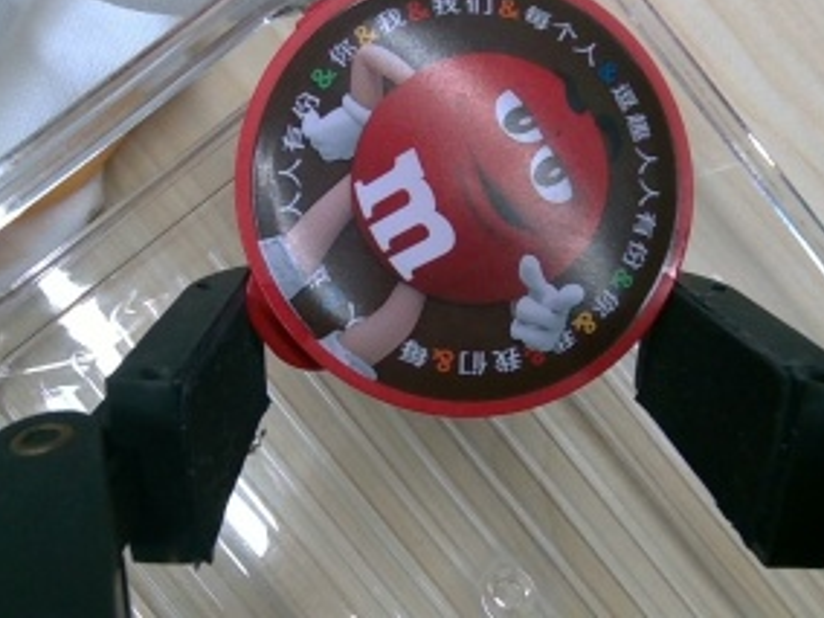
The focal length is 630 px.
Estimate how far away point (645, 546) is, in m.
0.166
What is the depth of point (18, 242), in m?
0.147
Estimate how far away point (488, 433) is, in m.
0.165
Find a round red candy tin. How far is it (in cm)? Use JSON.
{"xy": [462, 192], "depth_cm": 7.6}
